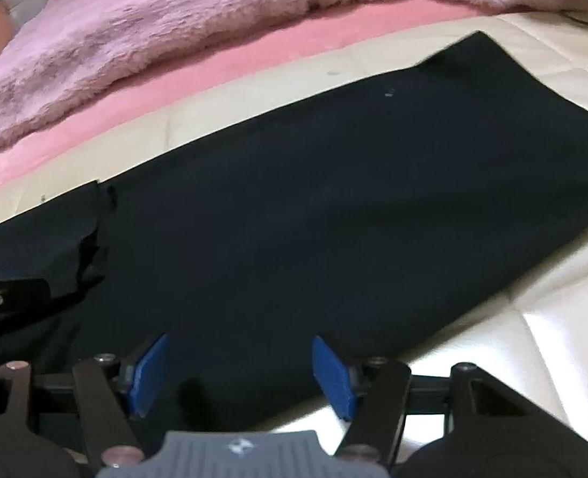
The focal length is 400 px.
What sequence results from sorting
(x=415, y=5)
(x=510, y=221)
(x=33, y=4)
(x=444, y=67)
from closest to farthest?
(x=510, y=221) → (x=444, y=67) → (x=415, y=5) → (x=33, y=4)

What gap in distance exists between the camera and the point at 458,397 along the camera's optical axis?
0.251 feet

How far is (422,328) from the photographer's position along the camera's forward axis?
174 millimetres

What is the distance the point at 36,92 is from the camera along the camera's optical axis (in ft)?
1.398

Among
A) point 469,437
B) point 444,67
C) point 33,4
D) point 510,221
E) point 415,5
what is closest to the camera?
point 469,437

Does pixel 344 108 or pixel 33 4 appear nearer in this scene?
pixel 344 108

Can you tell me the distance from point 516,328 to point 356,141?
0.149m

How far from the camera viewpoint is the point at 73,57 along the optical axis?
0.415 m

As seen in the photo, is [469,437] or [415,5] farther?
[415,5]

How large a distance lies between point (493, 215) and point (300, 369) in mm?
128

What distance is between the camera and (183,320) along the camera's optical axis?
0.672 ft

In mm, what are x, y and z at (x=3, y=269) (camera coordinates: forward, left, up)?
(265, 235, -24)

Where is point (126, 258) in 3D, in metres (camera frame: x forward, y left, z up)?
(0.245, 0.108, -0.012)

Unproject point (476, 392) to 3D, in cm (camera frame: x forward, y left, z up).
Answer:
(8.2, -4.4, -3.5)

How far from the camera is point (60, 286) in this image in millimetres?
233

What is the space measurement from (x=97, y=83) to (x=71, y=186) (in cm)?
16.3

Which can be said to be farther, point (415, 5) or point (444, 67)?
point (415, 5)

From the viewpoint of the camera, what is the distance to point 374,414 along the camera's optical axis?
72 mm

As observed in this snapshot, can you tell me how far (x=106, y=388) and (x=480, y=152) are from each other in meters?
0.228

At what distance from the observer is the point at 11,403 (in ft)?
0.195

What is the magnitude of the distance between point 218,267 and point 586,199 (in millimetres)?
216

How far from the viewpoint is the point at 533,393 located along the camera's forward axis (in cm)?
14.5

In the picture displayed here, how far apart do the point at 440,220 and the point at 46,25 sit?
123.8 cm
